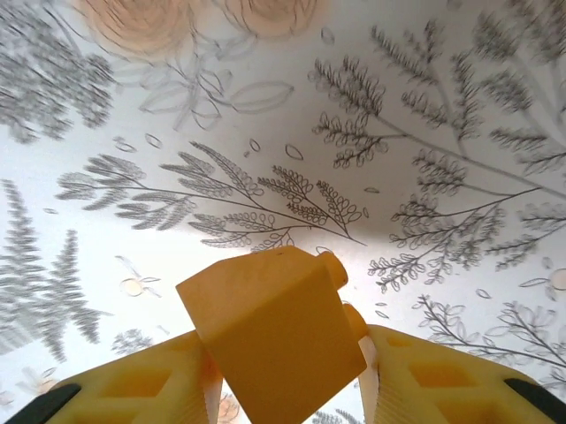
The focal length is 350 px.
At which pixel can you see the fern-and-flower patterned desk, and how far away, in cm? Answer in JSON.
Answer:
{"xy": [265, 177], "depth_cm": 11.8}

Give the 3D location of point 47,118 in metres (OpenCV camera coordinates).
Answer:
(-0.081, -0.032, 0.117)

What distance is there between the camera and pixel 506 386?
0.060m

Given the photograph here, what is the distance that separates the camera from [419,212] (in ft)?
0.391

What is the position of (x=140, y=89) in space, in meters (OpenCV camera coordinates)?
(-0.048, -0.040, 0.112)

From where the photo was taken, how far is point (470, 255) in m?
0.123

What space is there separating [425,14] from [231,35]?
59mm

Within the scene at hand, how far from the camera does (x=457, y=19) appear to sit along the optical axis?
0.102 meters

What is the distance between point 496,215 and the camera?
118 millimetres

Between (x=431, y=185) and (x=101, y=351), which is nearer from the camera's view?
(x=431, y=185)

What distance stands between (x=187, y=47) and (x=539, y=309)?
0.508 feet

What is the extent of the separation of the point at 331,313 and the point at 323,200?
51 mm

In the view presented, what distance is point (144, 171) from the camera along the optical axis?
12.0 centimetres

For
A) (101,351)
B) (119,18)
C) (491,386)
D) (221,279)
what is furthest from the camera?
(101,351)

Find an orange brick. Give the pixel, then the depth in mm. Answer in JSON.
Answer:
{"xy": [270, 340], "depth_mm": 71}

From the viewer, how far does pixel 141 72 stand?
11.1 centimetres

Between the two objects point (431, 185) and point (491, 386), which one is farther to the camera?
point (431, 185)

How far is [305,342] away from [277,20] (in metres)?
0.092

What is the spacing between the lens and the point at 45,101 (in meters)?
0.115
